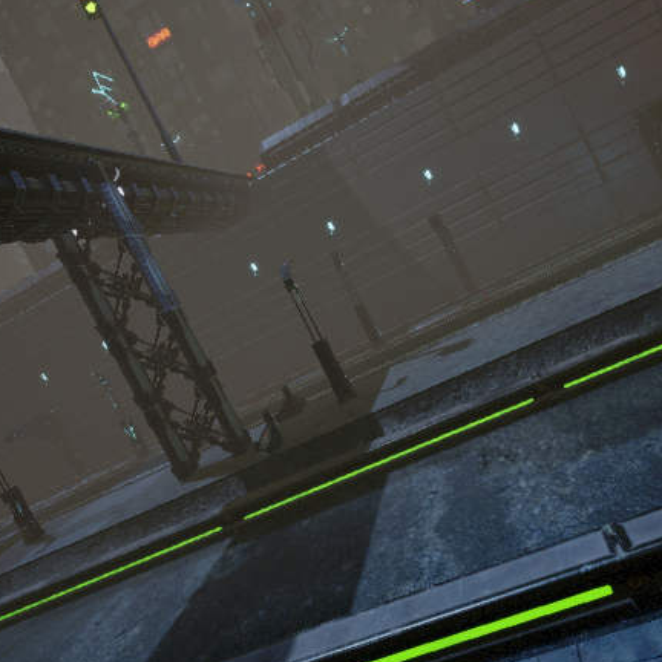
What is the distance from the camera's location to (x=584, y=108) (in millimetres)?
24506

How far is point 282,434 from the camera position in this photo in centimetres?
1908

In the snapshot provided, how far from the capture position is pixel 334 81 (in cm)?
3669

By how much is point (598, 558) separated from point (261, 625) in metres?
6.90

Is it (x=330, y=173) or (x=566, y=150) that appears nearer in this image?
(x=566, y=150)

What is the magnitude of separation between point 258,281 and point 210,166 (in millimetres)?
15103

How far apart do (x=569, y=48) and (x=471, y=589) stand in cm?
2749

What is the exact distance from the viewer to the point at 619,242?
2040 centimetres

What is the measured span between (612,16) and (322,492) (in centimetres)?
2737

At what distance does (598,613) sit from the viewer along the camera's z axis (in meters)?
6.27

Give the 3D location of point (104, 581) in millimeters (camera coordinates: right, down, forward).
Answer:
(-6936, 7686, 17187)

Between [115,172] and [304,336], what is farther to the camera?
[304,336]

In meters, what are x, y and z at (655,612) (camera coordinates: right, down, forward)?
(3.95, 3.38, 5.98)

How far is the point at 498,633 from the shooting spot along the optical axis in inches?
268

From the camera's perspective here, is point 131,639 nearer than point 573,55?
Yes

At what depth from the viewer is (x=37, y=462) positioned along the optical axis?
1546 inches

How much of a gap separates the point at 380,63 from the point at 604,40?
715 inches

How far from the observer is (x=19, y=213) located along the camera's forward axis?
15.4m

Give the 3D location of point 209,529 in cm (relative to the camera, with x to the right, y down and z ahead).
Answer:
(-358, 590, 1615)

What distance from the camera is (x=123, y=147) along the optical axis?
4246cm

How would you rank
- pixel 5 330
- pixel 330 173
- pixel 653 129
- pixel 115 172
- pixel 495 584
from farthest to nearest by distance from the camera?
pixel 5 330 → pixel 330 173 → pixel 653 129 → pixel 115 172 → pixel 495 584

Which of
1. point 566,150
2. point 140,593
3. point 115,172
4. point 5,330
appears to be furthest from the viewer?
point 5,330

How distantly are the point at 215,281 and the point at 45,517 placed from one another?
15.3m
